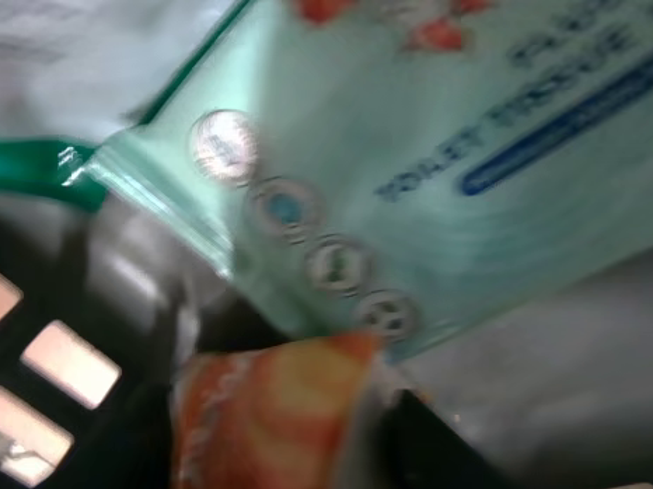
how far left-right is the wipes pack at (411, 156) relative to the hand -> That's 2.3 centimeters to the right.
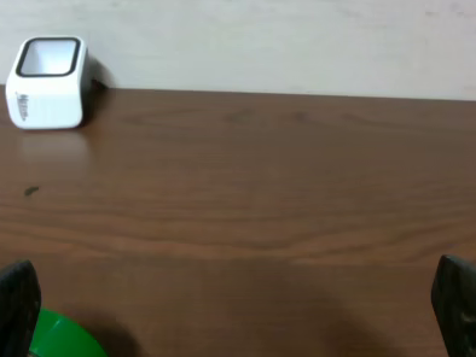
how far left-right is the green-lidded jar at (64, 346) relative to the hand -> That's 8.0 centimeters to the left.
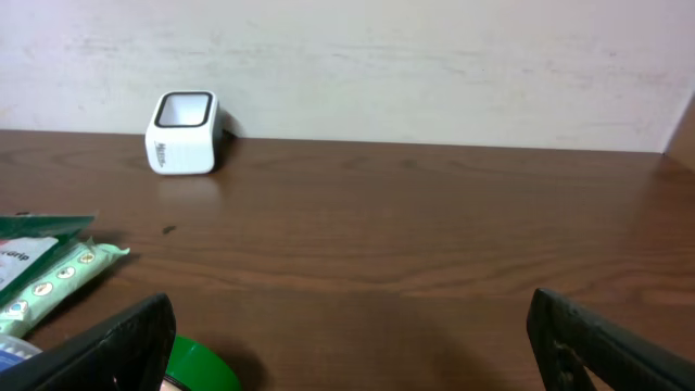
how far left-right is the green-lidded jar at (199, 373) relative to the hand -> That's 7.9 centimeters to the left.
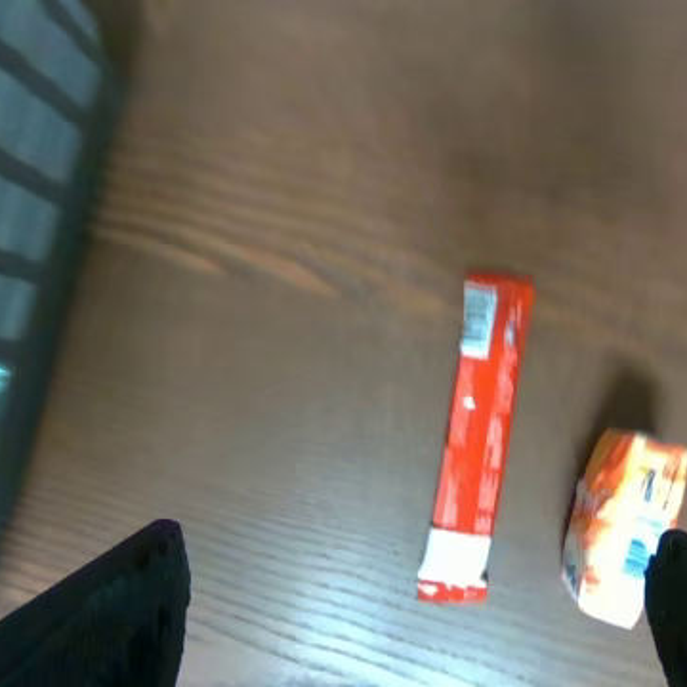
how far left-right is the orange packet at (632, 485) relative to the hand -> That's 8.6 centimeters to the right.
